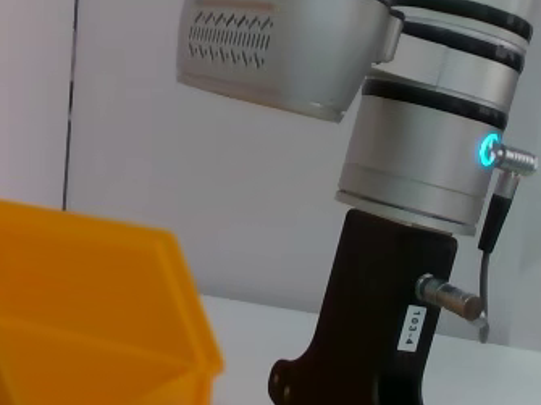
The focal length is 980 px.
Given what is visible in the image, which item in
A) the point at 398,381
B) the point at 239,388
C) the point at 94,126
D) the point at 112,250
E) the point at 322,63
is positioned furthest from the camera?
the point at 94,126

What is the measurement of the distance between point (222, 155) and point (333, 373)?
49.6cm

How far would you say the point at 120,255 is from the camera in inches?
19.14

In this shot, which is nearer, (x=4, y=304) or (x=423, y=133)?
(x=423, y=133)

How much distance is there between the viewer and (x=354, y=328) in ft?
1.138

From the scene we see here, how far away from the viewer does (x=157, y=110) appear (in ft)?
2.783

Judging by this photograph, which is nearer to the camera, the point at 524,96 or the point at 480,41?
the point at 480,41

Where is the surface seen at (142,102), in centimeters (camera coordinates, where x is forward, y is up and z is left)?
(85.1, 8.6, 10.9)

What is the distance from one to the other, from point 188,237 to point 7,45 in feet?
0.713

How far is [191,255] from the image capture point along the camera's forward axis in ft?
2.811

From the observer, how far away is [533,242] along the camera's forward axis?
2289 millimetres

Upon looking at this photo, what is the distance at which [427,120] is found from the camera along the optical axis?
0.328m

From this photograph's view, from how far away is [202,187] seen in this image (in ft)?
2.777

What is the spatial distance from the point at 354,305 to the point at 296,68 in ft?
0.306

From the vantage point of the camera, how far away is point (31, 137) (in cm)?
81.9

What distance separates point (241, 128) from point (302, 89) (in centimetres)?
53.1

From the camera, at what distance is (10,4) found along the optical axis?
76.1cm

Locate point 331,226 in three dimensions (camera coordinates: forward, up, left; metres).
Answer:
(0.818, -0.020, -0.051)

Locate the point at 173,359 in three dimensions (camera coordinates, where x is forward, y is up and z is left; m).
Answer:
(0.477, -0.075, 0.046)

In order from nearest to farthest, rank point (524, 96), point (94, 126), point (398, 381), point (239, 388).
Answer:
point (398, 381) → point (239, 388) → point (524, 96) → point (94, 126)

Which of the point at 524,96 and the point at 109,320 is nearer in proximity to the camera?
the point at 109,320

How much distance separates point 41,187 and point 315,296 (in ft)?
0.819

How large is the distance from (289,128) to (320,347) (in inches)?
18.53
